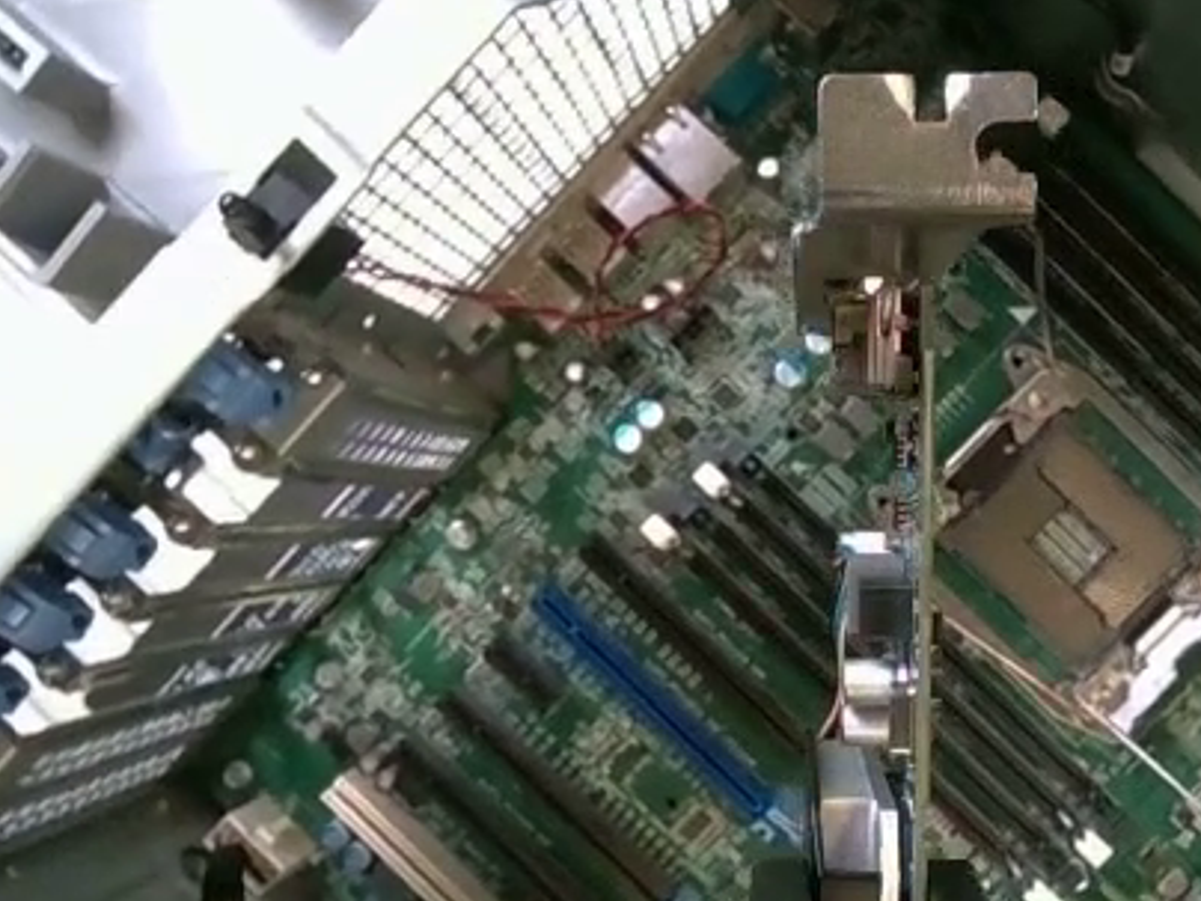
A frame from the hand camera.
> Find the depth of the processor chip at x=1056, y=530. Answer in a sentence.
Its depth is about 334 millimetres.
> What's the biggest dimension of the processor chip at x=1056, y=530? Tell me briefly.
About 67 millimetres, I think.
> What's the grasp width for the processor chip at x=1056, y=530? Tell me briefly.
About 47 millimetres across.
